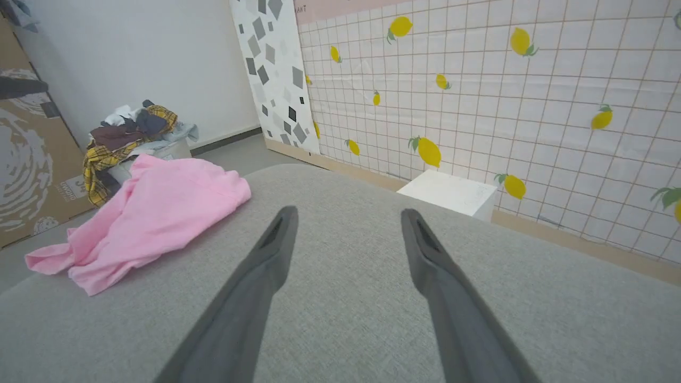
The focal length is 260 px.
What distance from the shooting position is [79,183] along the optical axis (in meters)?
1.23

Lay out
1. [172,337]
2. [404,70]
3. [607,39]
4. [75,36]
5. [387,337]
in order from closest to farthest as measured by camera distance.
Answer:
[387,337] → [172,337] → [607,39] → [404,70] → [75,36]

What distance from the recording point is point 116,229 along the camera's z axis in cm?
27.4

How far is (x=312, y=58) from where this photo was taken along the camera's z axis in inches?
40.87

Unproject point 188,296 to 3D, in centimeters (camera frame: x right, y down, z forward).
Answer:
(-13.7, 9.4, 23.4)

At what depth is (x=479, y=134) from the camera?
708mm

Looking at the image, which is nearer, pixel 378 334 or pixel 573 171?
pixel 378 334

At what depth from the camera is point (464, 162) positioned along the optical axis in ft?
2.54

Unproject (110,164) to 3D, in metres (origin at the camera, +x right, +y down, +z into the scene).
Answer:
(-0.975, -0.115, 1.089)

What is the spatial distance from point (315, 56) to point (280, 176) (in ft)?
2.48

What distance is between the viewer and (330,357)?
6.70 inches

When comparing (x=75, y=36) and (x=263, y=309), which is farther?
(x=75, y=36)

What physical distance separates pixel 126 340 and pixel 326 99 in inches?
40.35

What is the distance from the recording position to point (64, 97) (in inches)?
49.45

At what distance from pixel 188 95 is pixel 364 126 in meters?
1.29

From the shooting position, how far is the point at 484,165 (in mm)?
736

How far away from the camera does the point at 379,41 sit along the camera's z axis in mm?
801

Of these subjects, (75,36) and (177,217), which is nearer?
(177,217)

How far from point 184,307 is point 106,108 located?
5.672ft

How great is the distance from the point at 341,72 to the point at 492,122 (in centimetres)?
55.1

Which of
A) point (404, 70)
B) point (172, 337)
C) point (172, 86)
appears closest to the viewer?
point (172, 337)

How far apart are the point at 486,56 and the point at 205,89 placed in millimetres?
1666

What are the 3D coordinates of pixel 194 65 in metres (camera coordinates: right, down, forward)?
(-0.899, -0.783, 1.606)
